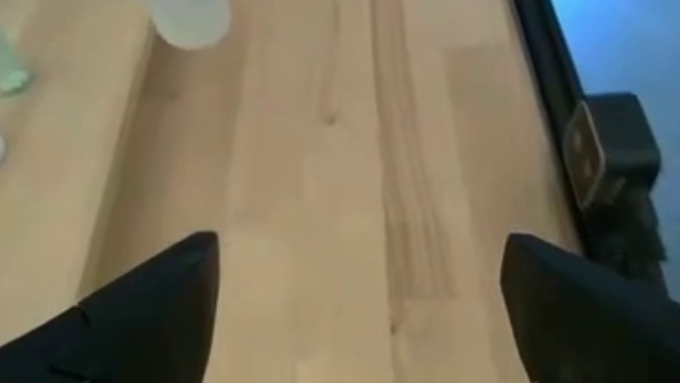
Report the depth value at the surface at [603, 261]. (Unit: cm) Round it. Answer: 31
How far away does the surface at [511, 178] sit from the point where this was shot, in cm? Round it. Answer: 35
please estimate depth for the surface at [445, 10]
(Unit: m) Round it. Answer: 0.44
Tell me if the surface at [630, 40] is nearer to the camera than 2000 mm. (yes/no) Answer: Yes
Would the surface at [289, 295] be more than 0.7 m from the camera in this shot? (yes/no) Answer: No
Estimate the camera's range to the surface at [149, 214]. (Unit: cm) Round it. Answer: 37
